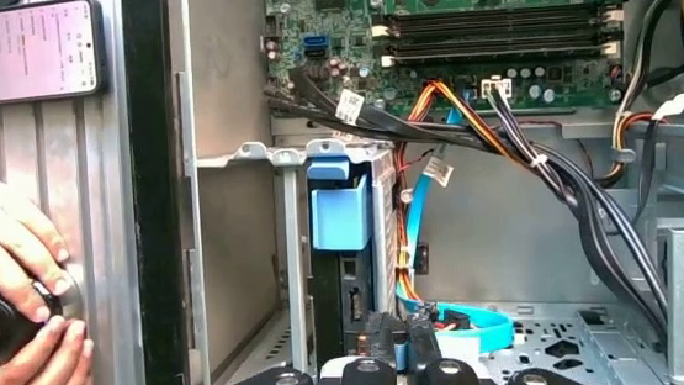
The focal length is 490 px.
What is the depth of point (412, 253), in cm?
28.9
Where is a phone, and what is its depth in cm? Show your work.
Pixel: (37, 49)
Edge pixels: (33, 3), (43, 98)
Span in pixels = √((43 - 33)² + (98 - 3)²) = 96 px
Physical span ≈ 7.6 cm
Distance = focal length · physical span / span in pixels = 490 · 7.6 / 96 = 38.8 cm
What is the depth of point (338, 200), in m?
0.21
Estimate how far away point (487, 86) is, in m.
0.31
